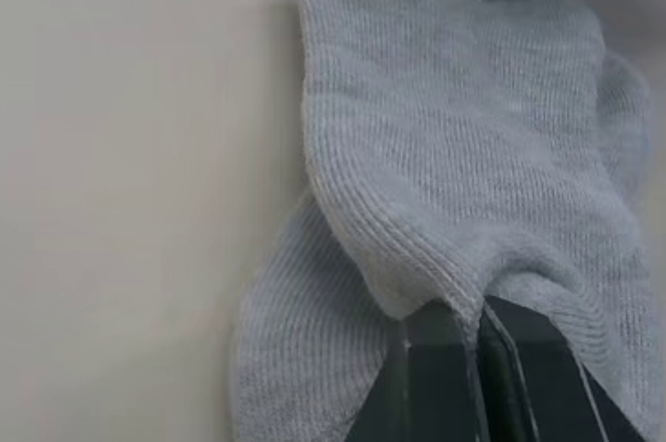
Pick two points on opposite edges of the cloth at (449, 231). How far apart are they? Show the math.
Real size ≈ 7.5 cm
Opposite edges: (284, 231), (639, 231)
Apparent size = 639 − 284 = 355 px
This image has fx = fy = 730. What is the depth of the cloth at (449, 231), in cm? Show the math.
Distance from the camera = focal length × real size / apparent size = 730 × 7.5 / 355 = 15.4 cm
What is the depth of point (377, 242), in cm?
11.4
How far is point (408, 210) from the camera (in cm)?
12.0
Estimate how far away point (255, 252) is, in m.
0.146
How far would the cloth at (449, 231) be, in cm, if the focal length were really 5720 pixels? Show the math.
Distance from the camera = focal length × real size / apparent size = 5720 × 7.5 / 355 = 120.8 cm
